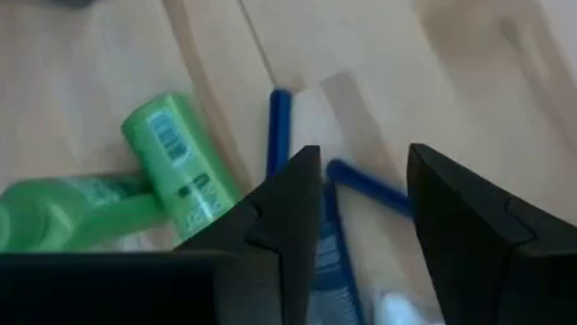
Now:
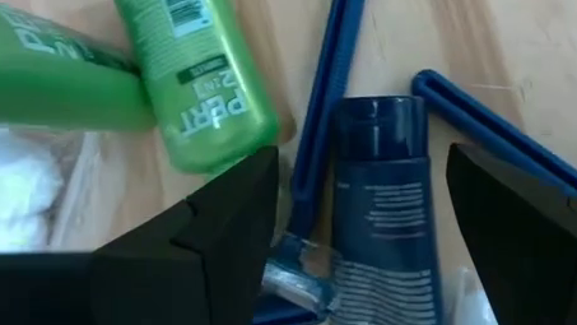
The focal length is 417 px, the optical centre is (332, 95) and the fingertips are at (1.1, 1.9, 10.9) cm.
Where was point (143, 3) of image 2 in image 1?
[149, 149]
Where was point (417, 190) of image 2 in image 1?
[333, 240]
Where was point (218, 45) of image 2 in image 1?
[201, 167]
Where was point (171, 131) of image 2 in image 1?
[180, 227]
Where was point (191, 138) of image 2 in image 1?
[193, 230]
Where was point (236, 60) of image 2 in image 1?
[213, 172]
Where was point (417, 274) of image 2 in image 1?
[341, 290]
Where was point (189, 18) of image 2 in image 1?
[180, 154]
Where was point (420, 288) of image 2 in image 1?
[345, 298]
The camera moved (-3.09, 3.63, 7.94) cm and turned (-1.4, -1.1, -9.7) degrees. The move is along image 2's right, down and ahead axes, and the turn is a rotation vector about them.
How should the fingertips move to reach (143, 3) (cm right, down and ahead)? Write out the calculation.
In image 1: (149, 149)
Lens distortion: small
Corrected for the turn = (149, 149) rotated by (1.4, 1.1, 9.7) degrees = (153, 108)
Shift in y = 108 - 3 = 105 px
Pixels from centre = 108 - 95 = 13 px
Depth = (focal length * move down - pixels from centre * move ahead) / shift = (417 * 3.63 - 13 * 7.94) / 105 = (1513.71 - 103.22) / 105 = 1410.49 / 105 = 13.4 cm
Right of the camera = (x - centre x) * depth / focal length = (143 - 332) * 13.4 / 417 = -6.1 cm
Down from the camera = (y - centre y) * depth / focal length = (3 - 95) * 13.4 / 417 = -3.0 cm
From the fingertips = (right, down, depth) - fingertips = (-6.1, -3.0, 13.4) - (1.1, 1.9, 10.9) = (-7.2, -4.9, 2.5) cm
Would closing now pinch that exact spot? no
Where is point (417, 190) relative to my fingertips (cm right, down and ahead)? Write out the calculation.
In image 1: (333, 240)
Lens distortion: small
Corrected for the turn = (333, 240) rotated by (1.4, 1.1, 9.7) degrees = (318, 227)
Shift in x = 318 - 417 = -99 px
Pixels from centre = 318 - 332 = -14 px
Depth = (focal length * move right - pixels from centre * move ahead) / shift = (417 * (-3.09) - (-14) * 7.94) / (-99) = (-1288.53 - (-111.16)) / (-99) = -1177.37 / (-99) = 11.9 cm
Right of the camera = (x - centre x) * depth / focal length = (417 - 332) * 11.9 / 417 = 2.4 cm
Down from the camera = (y - centre y) * depth / focal length = (190 - 95) * 11.9 / 417 = 2.7 cm
From the fingertips = (right, down, depth) - fingertips = (2.4, 2.7, 11.9) - (1.1, 1.9, 10.9) = (1.3, 0.8, 1.0) cm
Would closing now pinch that exact spot? maybe
